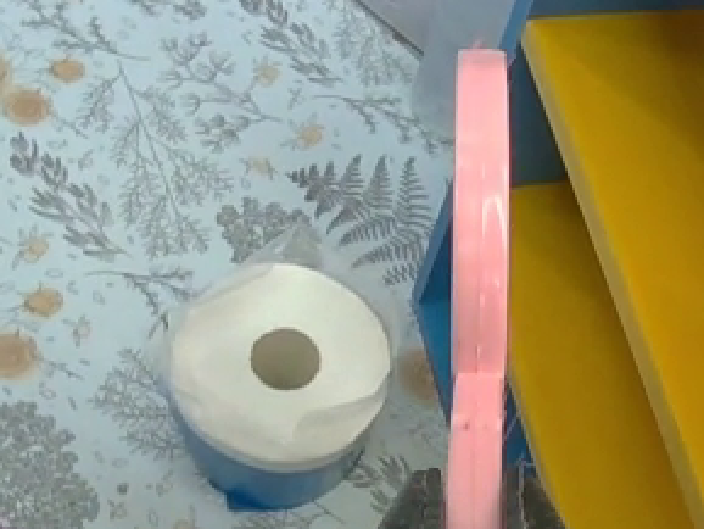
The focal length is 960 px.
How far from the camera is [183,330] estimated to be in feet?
1.630

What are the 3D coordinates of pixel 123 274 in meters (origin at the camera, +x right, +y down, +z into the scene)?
(-0.141, 0.008, 0.626)

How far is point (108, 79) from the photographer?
0.695 metres

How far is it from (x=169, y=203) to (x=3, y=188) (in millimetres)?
101

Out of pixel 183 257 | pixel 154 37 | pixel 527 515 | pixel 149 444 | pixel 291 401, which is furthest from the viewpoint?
pixel 154 37

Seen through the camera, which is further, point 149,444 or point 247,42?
point 247,42

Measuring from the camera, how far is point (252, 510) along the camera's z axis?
1.844ft

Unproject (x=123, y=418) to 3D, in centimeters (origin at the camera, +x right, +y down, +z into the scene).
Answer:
(-13.4, 9.2, 58.2)

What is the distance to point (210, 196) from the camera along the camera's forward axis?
0.660 m

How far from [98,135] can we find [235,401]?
26.5 cm

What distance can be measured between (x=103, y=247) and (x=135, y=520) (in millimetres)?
177

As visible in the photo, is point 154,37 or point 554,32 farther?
point 154,37

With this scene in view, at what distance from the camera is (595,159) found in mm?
366

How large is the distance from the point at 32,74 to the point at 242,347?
299 millimetres

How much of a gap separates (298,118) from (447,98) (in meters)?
0.105

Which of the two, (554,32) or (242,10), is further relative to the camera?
(242,10)

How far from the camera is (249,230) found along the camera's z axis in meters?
0.651

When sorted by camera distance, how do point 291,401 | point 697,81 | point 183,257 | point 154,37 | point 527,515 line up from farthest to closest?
1. point 154,37
2. point 183,257
3. point 291,401
4. point 697,81
5. point 527,515

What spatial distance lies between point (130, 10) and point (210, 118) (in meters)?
0.104

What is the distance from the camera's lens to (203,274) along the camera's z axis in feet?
2.073

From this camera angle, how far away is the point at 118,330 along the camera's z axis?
608 millimetres

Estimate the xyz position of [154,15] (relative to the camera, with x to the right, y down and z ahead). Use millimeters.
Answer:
(-136, -173, 724)

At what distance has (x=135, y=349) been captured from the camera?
0.603 metres
